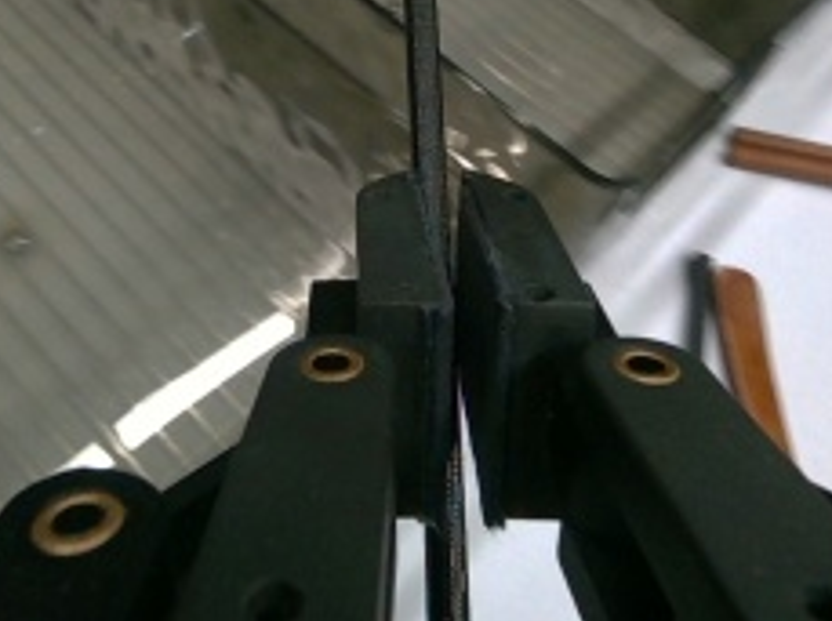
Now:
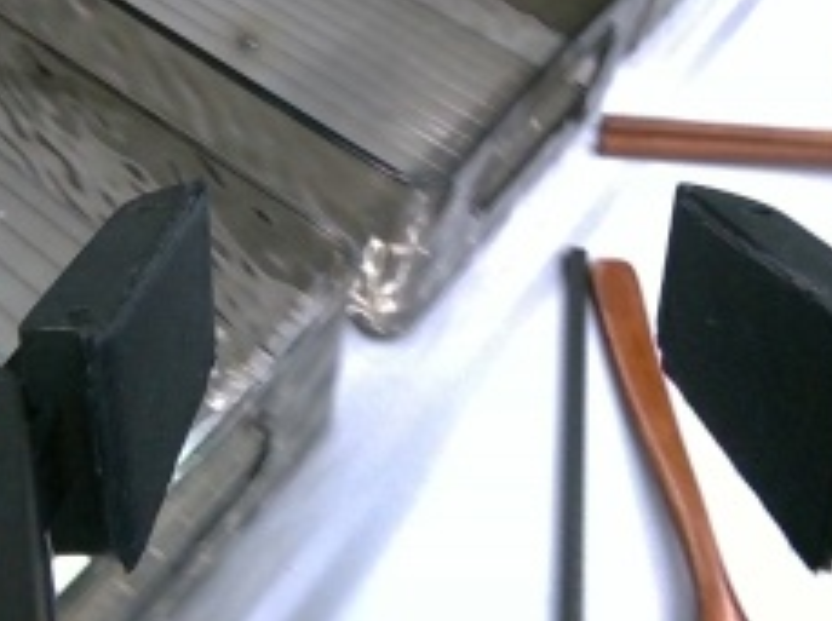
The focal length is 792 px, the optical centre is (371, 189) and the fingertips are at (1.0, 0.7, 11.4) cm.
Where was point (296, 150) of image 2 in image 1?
[491, 137]
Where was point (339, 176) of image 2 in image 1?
[533, 168]
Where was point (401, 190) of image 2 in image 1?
[596, 192]
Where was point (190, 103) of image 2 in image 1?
[376, 71]
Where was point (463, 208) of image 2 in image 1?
[625, 211]
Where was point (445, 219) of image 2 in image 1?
[607, 219]
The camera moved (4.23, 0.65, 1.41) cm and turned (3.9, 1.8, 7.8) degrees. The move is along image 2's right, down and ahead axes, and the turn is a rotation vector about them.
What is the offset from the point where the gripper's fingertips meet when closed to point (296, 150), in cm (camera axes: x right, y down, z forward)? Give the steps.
Same point in image 1: (491, 137)
Lens distortion: small
With the camera's turn undone = (491, 137) rotated by (-3.9, -1.8, -7.8) degrees = (461, 177)
Disparity in x = 461 - 296 = 165 px
Pixels from centre = 461 - 371 = 90 px
Depth = (focal length * move right - pixels from centre * move ahead) / disparity = (792 * 4.23 - 90 * 1.41) / 165 = (3350.16 - 126.9) / 165 = 3223.26 / 165 = 19.5 cm
Right of the camera = (x - centre x) * depth / focal length = (296 - 371) * 19.5 / 792 = -1.8 cm
Down from the camera = (y - centre y) * depth / focal length = (150 - 189) * 19.5 / 792 = -1.0 cm
From the fingertips = (right, down, depth) - fingertips = (-1.8, -1.0, 19.5) - (1.0, 0.7, 11.4) = (-2.8, -1.7, 8.1) cm
If I closed now, would that point be between the fingertips? no
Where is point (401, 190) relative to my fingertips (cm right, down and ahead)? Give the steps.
Same point in image 1: (596, 192)
Lens distortion: small
With the camera's turn undone = (596, 192) rotated by (-3.9, -1.8, -7.8) degrees = (572, 217)
Disparity in x = 572 - 401 = 171 px
Pixels from centre = 572 - 371 = 201 px
Depth = (focal length * move right - pixels from centre * move ahead) / disparity = (792 * 4.23 - 201 * 1.41) / 171 = (3350.16 - 283.41) / 171 = 3066.75 / 171 = 17.9 cm
Right of the camera = (x - centre x) * depth / focal length = (401 - 371) * 17.9 / 792 = 0.7 cm
Down from the camera = (y - centre y) * depth / focal length = (190 - 189) * 17.9 / 792 = 0.0 cm
From the fingertips = (right, down, depth) - fingertips = (0.7, 0.0, 17.9) - (1.0, 0.7, 11.4) = (-0.3, -0.7, 6.5) cm
If I closed now, would that point be between the fingertips? no
